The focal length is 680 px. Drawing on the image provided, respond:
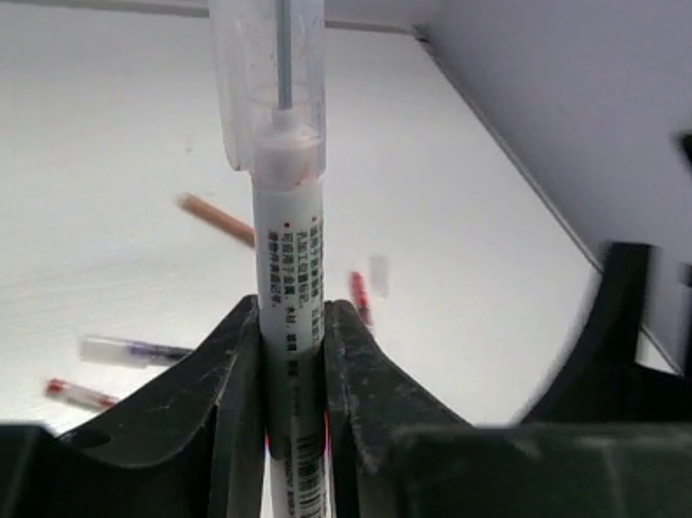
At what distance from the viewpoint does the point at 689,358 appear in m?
0.274

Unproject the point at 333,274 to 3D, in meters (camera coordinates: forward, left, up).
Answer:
(0.600, 0.011, -0.013)

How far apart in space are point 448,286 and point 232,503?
1.949 ft

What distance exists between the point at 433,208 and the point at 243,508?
65.1 centimetres

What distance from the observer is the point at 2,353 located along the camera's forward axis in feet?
1.358

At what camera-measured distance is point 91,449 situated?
0.070 meters

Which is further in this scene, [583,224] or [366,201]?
[583,224]

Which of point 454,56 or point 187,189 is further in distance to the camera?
point 454,56

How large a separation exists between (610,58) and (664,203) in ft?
0.613

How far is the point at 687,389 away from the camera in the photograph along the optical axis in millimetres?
263

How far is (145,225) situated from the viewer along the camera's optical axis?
1.731 ft

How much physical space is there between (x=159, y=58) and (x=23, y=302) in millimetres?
313

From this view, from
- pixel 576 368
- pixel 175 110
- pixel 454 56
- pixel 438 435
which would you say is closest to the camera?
pixel 438 435

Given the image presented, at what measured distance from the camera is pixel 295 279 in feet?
0.361

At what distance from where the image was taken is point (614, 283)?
280 mm

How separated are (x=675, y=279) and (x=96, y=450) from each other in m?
0.853

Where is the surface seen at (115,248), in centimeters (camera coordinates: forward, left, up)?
(50.1, 17.1, 0.8)

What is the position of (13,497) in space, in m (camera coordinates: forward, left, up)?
(0.035, 0.017, -0.012)

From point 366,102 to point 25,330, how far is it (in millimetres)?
490

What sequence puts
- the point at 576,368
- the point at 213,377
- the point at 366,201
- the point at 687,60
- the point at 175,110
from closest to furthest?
1. the point at 213,377
2. the point at 576,368
3. the point at 175,110
4. the point at 366,201
5. the point at 687,60

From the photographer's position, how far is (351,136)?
738mm

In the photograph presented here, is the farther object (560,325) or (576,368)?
(560,325)

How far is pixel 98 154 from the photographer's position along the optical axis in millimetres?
545
